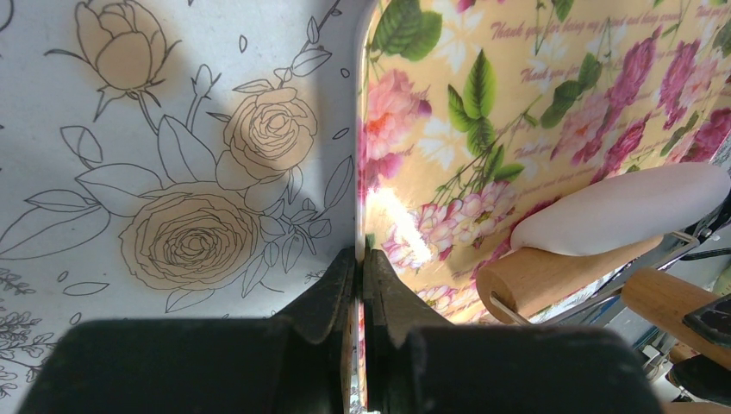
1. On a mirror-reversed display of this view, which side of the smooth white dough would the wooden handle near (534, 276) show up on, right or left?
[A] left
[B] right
B
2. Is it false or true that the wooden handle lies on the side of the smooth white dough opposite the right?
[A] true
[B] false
A
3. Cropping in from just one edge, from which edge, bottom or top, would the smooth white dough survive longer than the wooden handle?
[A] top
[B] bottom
B
